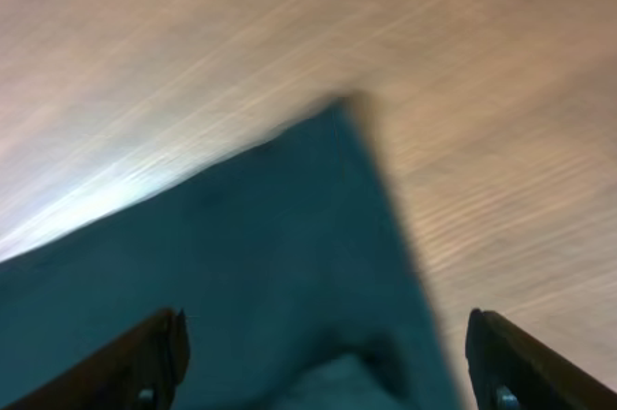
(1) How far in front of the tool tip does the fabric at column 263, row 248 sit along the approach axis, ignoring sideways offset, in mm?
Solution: 143 mm or so.
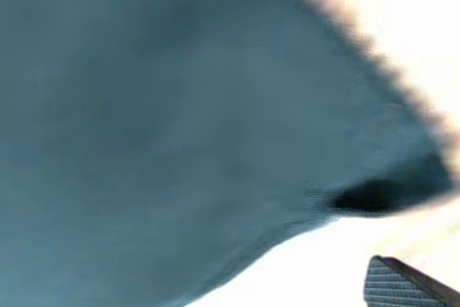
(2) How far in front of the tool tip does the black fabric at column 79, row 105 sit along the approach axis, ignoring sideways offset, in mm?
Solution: 56 mm or so.
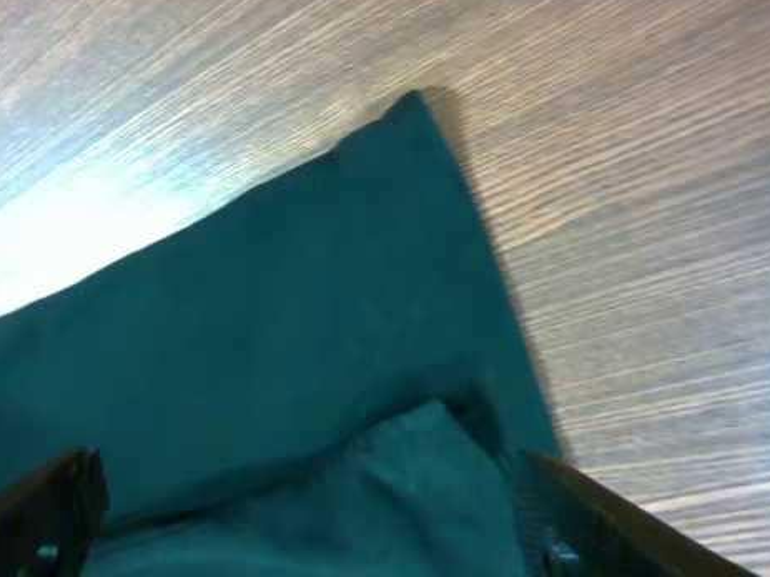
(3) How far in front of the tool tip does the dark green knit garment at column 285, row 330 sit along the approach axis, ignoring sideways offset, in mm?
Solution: 172 mm or so.
